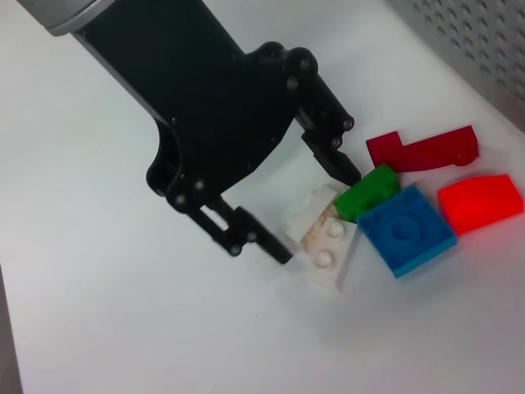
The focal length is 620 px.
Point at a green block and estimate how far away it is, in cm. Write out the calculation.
Position in the image: (379, 184)
Edges: (338, 213), (395, 174)
Apparent size = √((395 - 338)² + (213 - 174)²) = 69 px
Physical size ≈ 3.2 cm
Depth = focal length · physical size / apparent size = 620 · 3.2 / 69 = 28.8 cm
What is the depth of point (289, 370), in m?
0.280
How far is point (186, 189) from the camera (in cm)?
23.7
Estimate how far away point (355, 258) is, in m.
0.294
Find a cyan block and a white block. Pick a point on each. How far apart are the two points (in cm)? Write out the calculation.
Cyan block: at (405, 229), depth ≈ 28.0 cm
White block: at (330, 250), depth ≈ 29.5 cm
Gap in the image plane ≈ 3.3 cm
Depth gap = 29.5 - 28.0 = 1.5 cm
Total distance = √(gap in the image plane² + depth gap²) = √(3.3² + 1.5²) = 3.6 cm
